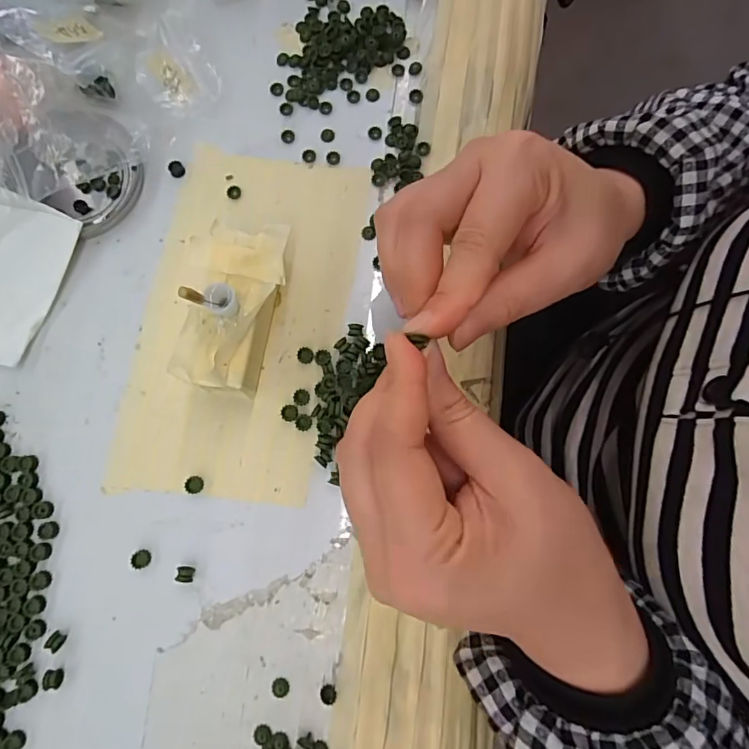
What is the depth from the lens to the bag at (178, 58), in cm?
30.7
